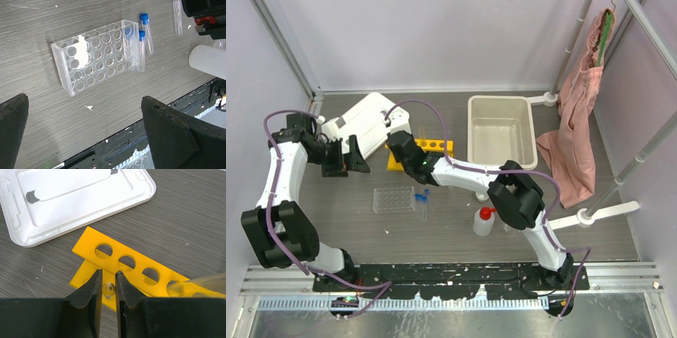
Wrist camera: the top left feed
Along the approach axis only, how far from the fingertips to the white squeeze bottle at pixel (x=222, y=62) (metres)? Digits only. 0.190
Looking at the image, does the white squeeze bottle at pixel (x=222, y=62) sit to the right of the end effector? Yes.
